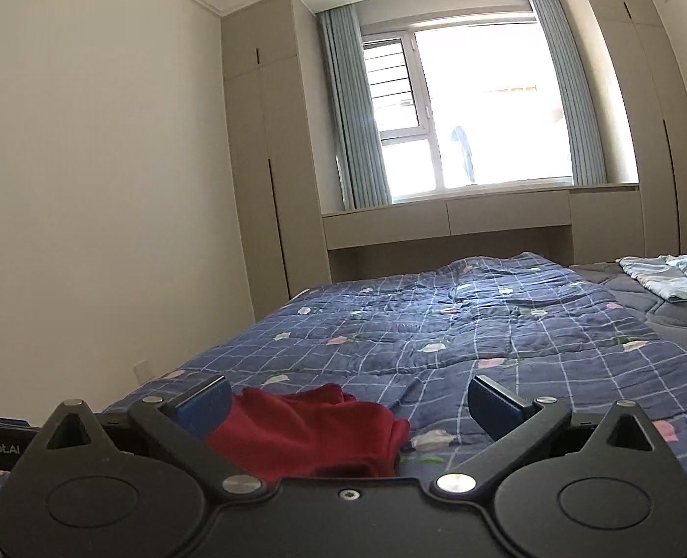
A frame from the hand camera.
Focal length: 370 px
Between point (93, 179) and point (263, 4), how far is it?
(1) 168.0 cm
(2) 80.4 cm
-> 1
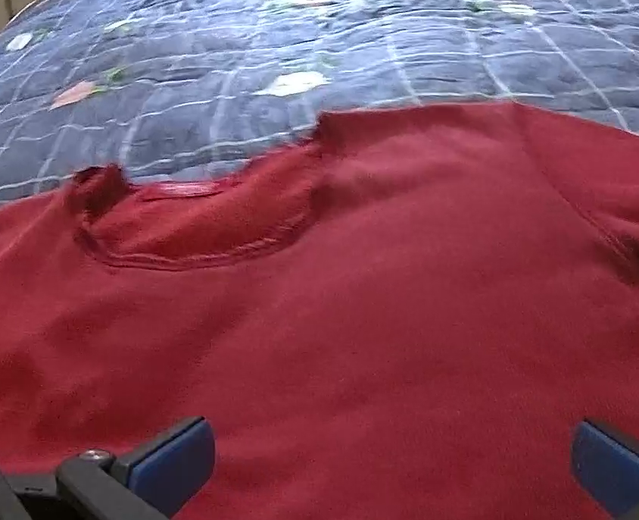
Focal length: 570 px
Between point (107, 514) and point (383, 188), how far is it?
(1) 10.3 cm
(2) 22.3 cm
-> 2
